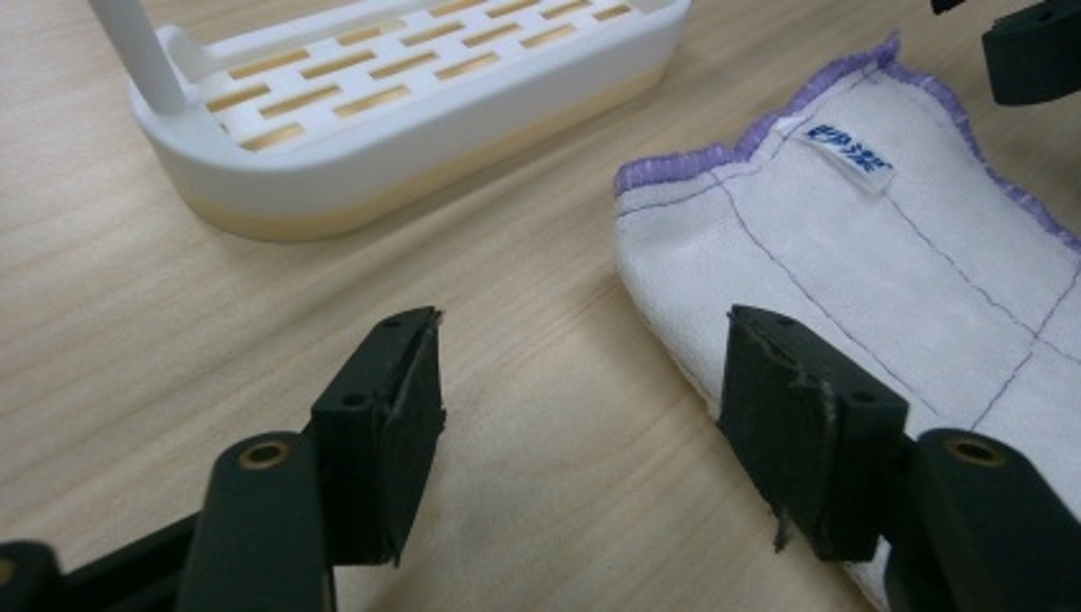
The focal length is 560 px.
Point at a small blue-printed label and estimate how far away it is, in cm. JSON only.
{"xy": [860, 161], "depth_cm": 14.9}
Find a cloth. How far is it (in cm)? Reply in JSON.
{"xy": [845, 223], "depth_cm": 14.6}
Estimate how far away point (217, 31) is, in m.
0.176
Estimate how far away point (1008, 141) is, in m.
0.204
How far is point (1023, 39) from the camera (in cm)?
13.6
